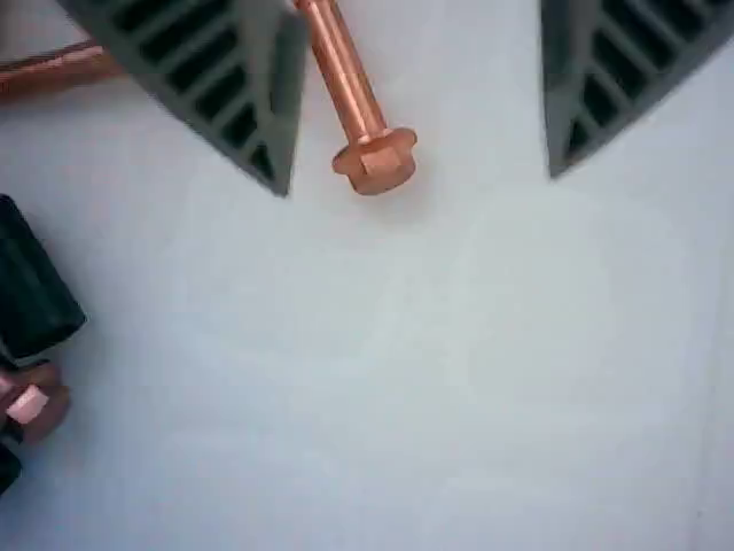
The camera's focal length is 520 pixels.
1. Hey, which is nearer the camera, pixel (501,525) or pixel (326,115)?
pixel (326,115)
2. I want to know how far pixel (568,330) is from the camera.
around 0.263 m
3. Find the distance between pixel (431,127) and the camera.
around 0.244 m
4. What's the z-distance of pixel (695,87) from the camera?
around 0.241 m
5. 0.4 m — is pixel (366,501) closer than that to the camera? (Y/N)
Y
6. How far away does pixel (673,320) sit from the point where this was shot?
around 0.263 m
7. Using depth, how far is pixel (673,320) from pixel (568,330)?
around 0.053 m
